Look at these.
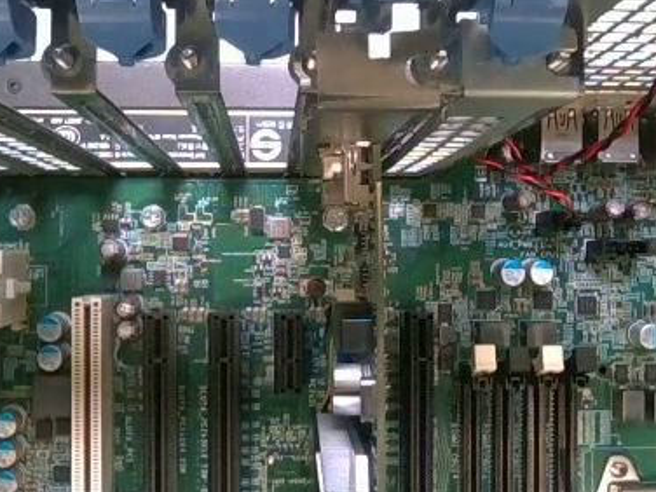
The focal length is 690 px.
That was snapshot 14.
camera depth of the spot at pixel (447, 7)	11.1 centimetres
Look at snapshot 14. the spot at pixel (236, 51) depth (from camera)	11.1 centimetres
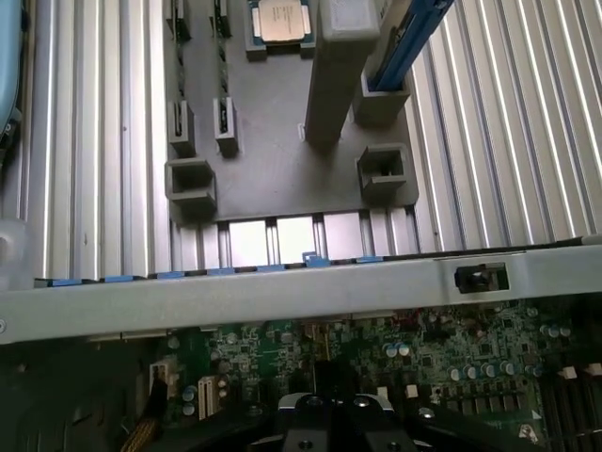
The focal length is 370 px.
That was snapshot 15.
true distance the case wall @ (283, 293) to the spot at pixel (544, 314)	25.2 centimetres
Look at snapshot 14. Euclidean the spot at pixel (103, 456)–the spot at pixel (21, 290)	5.6 centimetres
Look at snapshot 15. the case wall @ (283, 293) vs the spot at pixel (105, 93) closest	the case wall @ (283, 293)
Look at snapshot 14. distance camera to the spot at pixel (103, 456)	20.5 centimetres
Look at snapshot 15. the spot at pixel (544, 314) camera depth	28.2 centimetres
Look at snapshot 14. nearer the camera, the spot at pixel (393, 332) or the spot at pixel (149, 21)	the spot at pixel (149, 21)
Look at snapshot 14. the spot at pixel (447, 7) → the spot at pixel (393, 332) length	13.0 centimetres
